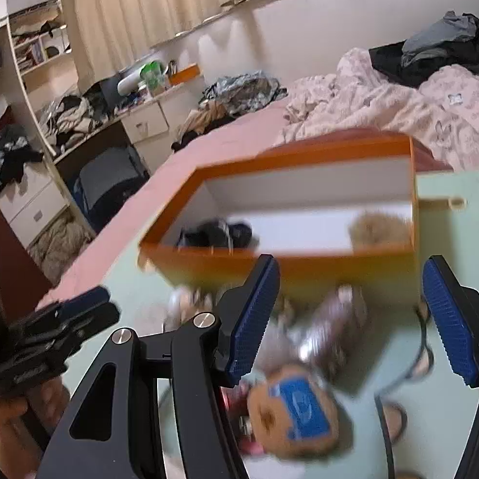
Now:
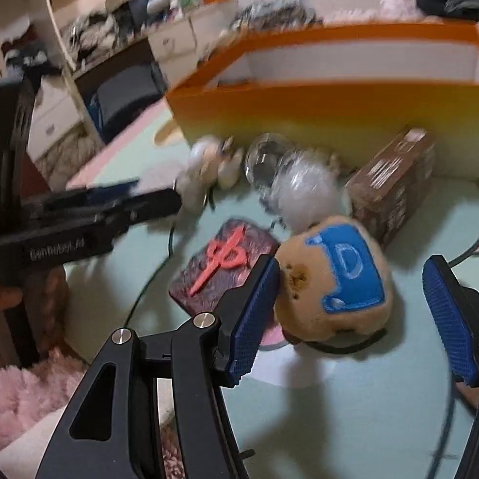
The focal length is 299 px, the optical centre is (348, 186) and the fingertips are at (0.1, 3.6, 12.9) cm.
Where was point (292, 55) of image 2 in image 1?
[246, 181]
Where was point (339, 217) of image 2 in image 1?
[290, 370]
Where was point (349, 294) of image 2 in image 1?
[305, 430]
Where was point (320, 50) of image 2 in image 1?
[272, 177]
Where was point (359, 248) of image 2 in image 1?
[305, 397]
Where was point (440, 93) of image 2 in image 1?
[366, 260]
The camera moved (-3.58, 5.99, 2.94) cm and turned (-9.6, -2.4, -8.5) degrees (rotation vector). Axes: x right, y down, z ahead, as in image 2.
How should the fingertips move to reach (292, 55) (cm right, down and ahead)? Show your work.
In image 1: (246, 181)
Lens distortion: too large to triangulate
Depth by eye ≈ 27.3 cm
Right of the camera ≈ -5.6 cm
Down from the camera ≈ -13.0 cm
Offset = (right, down, depth) - fingertips = (-5.6, -13.0, 27.3) - (0.1, 3.6, 12.9) = (-5.7, -16.6, 14.4) cm
Would closing now pinch that exact spot? no
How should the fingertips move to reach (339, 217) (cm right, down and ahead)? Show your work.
In image 1: (290, 370)
Lens distortion: too large to triangulate
Depth by eye ≈ 13.2 cm
Right of the camera = (x - centre x) * depth / focal length = (339 - 348) * 13.2 / 299 = -0.4 cm
Down from the camera = (y - centre y) * depth / focal length = (217 - 186) * 13.2 / 299 = 1.4 cm
Offset = (right, down, depth) - fingertips = (-0.4, 1.4, 13.2) - (0.1, 3.6, 12.9) = (-0.5, -2.2, 0.3) cm
Would closing now pinch that exact spot? no
